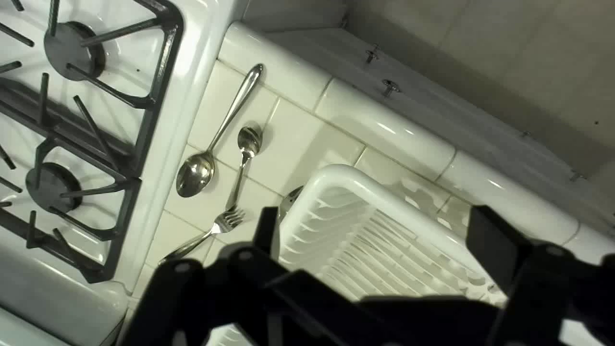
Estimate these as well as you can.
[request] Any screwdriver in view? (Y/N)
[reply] N.
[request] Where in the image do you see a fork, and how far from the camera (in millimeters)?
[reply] (226, 221), 477 millimeters
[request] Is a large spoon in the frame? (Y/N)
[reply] Y.
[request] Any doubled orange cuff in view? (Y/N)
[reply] N.
